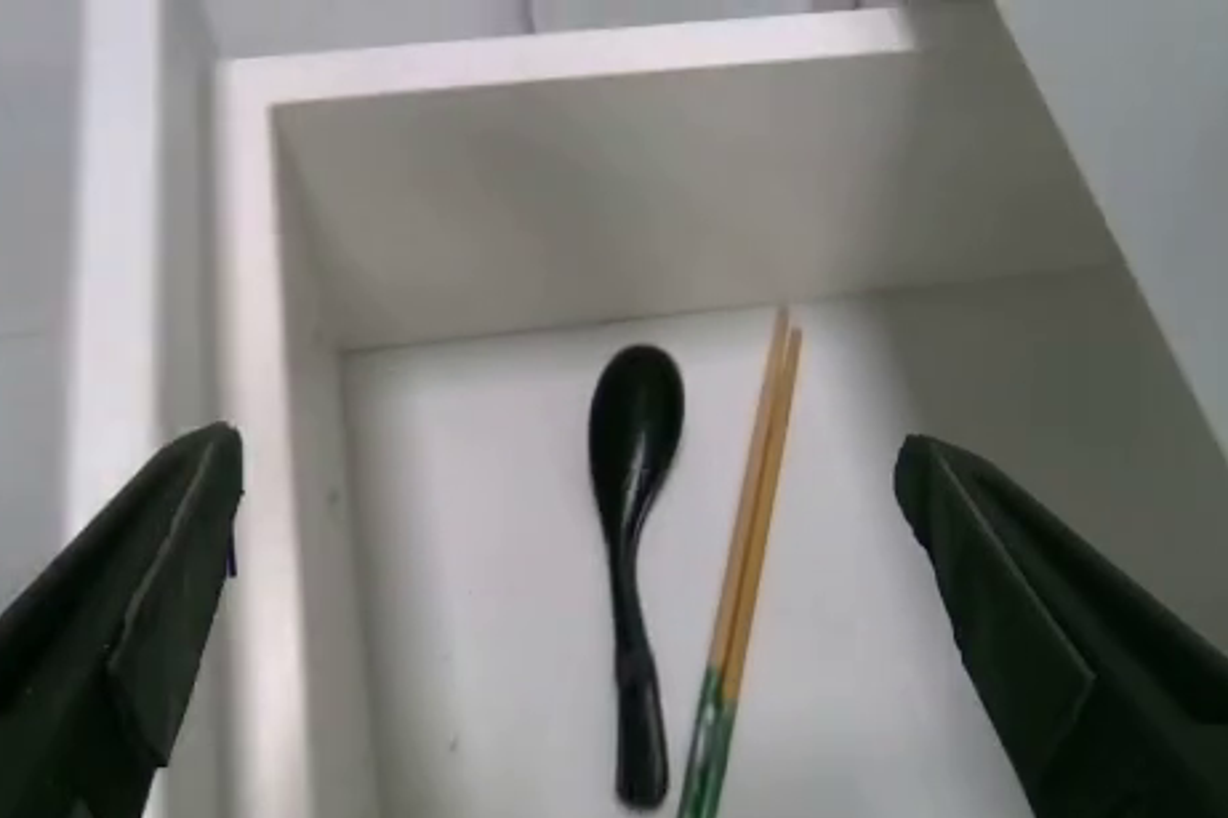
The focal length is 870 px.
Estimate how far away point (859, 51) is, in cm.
26.5
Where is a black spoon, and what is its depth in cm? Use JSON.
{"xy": [632, 534], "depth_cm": 33.1}
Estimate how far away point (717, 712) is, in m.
0.315
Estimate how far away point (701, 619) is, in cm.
32.9
